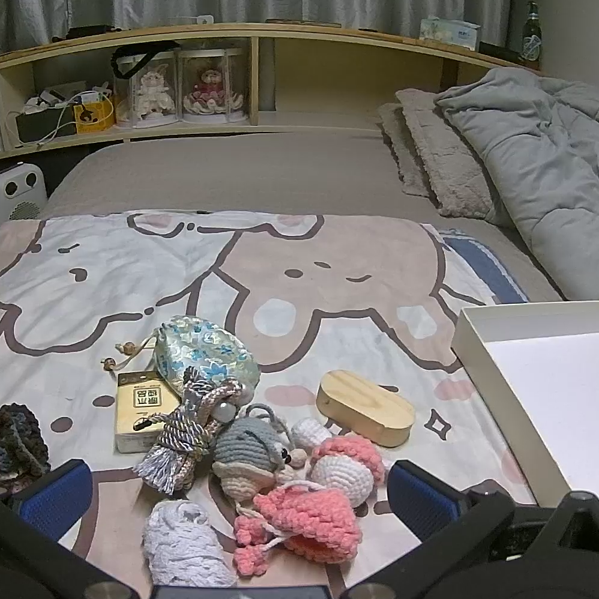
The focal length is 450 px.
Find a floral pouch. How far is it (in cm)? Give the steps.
Pixel: (207, 355)
Opposite edges: (154, 351), (258, 368)
Span in the image = sqrt((258 - 154)**2 + (368 - 351)**2) = 105 px
Physical span ~ 9.3 cm
Depth = focal length * physical span / span in the image = 450 * 9.3 / 105 = 39.9 cm
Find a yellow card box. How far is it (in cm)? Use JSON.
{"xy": [143, 410], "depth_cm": 35.4}
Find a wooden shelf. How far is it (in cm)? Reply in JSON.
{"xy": [132, 125], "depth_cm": 109.4}
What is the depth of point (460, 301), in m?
0.509
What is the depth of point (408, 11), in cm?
104.0
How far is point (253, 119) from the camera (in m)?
1.070
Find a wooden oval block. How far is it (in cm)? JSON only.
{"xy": [363, 408], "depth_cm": 37.0}
